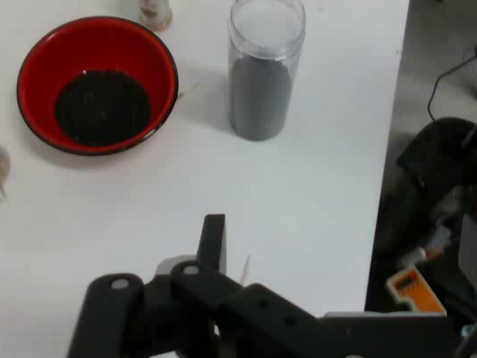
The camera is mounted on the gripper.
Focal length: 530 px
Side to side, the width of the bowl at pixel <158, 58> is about 0.154 meters.
